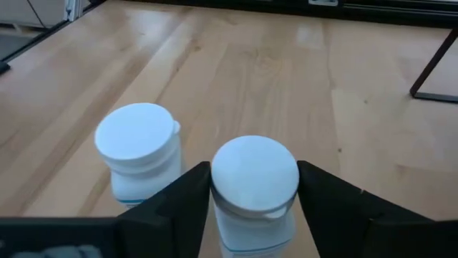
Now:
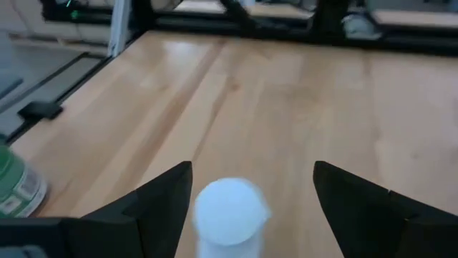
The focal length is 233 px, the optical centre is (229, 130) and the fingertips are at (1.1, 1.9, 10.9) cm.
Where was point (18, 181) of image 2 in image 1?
out of view
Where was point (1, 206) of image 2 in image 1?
out of view
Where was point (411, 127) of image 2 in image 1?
[363, 79]
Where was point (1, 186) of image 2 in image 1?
out of view
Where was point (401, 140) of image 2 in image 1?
[354, 89]
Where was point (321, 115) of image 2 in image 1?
[281, 69]
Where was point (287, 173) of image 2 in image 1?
[246, 120]
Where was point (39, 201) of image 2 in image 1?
out of view
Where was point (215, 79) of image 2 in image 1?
[178, 41]
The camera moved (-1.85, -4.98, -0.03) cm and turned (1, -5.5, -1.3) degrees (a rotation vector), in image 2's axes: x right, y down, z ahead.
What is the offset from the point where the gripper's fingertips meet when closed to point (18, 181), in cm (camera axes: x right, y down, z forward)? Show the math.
In image 1: out of view, so can't triangulate
Estimated depth: about 19.4 cm
Right of the camera: about -17.9 cm
Down from the camera: about 4.3 cm
From the fingertips = (right, down, depth) - fingertips = (-17.9, 4.3, 19.4) - (1.1, 1.9, 10.9) = (-19.0, 2.4, 8.5) cm
Would the fingertips close on that exact spot? no
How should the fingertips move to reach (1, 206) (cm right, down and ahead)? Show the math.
In image 1: out of view, so can't triangulate
Estimated depth: about 18.5 cm
Right of the camera: about -18.3 cm
Down from the camera: about 6.1 cm
From the fingertips = (right, down, depth) - fingertips = (-18.3, 6.1, 18.5) - (1.1, 1.9, 10.9) = (-19.4, 4.2, 7.6) cm
Would the fingertips close on that exact spot? no
